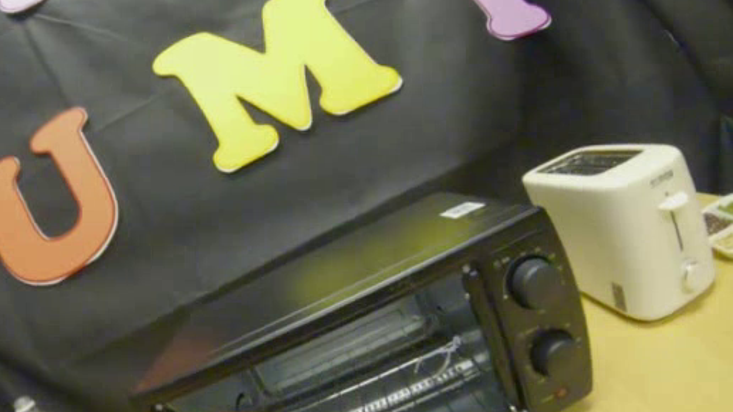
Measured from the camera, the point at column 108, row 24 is 75.7cm away.
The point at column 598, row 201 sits 39.2cm from the camera.
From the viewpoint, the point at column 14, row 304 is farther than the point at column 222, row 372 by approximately 38.0cm.
